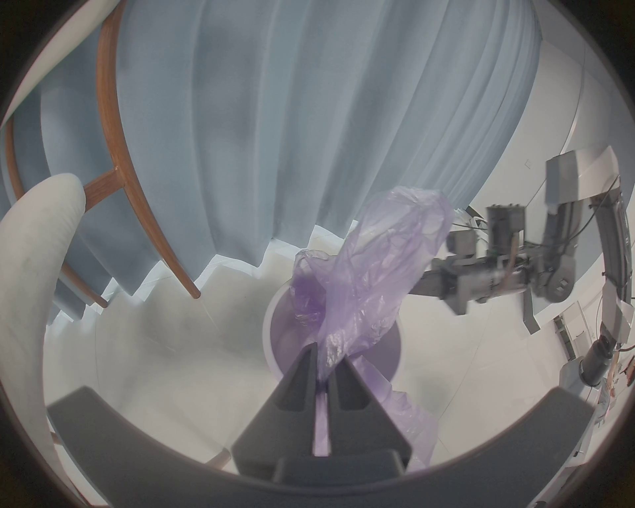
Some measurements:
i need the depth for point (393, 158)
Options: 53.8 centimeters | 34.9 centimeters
53.8 centimeters
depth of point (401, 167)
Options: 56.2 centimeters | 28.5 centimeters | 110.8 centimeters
56.2 centimeters
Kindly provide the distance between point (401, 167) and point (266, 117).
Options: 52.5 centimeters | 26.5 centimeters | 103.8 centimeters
52.5 centimeters
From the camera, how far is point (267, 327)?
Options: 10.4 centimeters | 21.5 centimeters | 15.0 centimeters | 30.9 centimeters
21.5 centimeters
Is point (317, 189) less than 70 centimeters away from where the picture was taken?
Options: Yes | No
Yes
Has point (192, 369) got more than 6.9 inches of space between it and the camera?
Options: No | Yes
Yes
